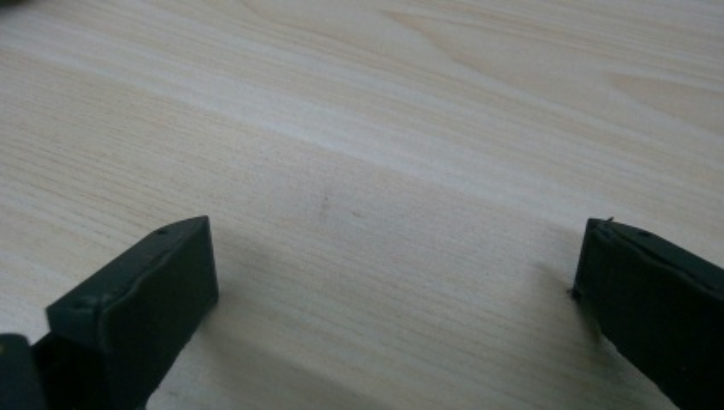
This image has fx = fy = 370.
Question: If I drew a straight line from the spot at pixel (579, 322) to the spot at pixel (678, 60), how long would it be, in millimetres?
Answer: About 113 mm apart.

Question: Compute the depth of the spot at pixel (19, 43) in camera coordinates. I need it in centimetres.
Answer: The camera is 14.0 cm from the spot at pixel (19, 43).

